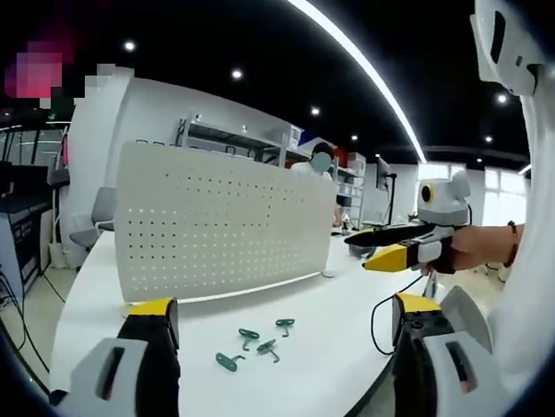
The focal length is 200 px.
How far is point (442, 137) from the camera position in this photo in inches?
130.05

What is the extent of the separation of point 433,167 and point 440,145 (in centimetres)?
86.5

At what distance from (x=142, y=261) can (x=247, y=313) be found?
0.278 m

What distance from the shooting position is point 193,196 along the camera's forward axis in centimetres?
40.9

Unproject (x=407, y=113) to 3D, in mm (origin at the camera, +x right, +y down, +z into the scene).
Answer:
(2627, -1918, 2945)

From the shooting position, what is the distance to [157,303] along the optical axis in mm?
84

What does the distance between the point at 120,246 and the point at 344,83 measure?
3463 millimetres

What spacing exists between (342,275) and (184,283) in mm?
604

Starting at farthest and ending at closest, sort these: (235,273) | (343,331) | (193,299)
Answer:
(235,273) > (193,299) > (343,331)

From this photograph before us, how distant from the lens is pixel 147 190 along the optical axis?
34.1 cm

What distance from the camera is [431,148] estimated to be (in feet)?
12.695

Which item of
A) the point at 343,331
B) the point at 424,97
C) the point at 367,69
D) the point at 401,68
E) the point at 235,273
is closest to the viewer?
the point at 343,331

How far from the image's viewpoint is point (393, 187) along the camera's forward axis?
205.9cm

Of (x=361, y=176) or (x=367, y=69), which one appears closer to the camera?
(x=367, y=69)

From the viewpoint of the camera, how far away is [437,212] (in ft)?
0.631

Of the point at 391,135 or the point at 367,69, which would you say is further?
the point at 391,135

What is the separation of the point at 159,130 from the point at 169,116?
25.8 centimetres

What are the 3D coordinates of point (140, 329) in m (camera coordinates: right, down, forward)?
(-0.059, 0.052, 0.056)

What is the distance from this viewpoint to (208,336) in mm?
314

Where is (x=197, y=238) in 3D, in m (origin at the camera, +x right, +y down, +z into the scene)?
(-0.187, 0.070, 0.427)

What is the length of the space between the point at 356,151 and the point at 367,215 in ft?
6.391

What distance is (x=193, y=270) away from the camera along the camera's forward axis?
1.397ft

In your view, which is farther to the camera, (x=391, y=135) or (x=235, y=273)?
(x=391, y=135)
